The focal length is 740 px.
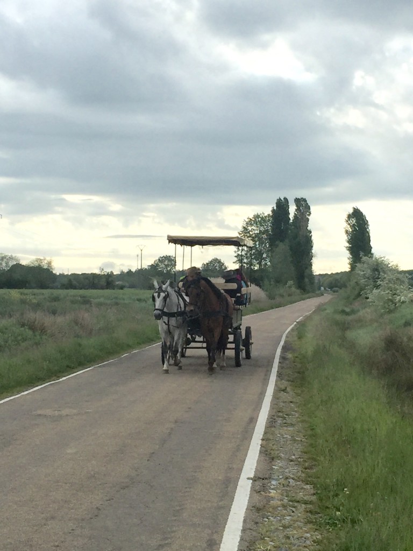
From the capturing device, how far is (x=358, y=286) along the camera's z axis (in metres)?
66.5

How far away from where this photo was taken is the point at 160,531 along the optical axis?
623 centimetres

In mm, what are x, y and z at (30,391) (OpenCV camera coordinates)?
(-3525, 2327, 14875)

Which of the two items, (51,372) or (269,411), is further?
(51,372)

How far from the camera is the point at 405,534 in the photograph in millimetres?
5945

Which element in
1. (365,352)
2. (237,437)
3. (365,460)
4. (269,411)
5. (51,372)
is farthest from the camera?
(365,352)

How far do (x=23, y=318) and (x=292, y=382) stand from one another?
13023 millimetres

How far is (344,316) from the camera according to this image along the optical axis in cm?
4931

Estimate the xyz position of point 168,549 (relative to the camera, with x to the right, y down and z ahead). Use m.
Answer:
(-0.30, 2.15, 5.82)

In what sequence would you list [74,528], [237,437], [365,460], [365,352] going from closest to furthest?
1. [74,528]
2. [365,460]
3. [237,437]
4. [365,352]

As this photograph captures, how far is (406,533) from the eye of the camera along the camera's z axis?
5961 millimetres

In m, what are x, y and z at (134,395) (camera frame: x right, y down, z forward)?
(-1.35, 2.26, 13.93)

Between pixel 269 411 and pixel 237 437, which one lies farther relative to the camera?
pixel 269 411

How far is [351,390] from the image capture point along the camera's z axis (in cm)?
1391

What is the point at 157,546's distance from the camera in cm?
589

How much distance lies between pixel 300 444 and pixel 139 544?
4.65 meters

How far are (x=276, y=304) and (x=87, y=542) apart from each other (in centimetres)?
6856

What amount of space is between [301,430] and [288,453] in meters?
1.72

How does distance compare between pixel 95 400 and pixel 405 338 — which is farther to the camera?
pixel 405 338

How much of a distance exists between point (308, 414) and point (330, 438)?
2686 millimetres

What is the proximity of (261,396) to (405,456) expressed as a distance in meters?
5.39

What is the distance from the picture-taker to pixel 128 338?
26203mm

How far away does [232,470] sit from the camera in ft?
27.7
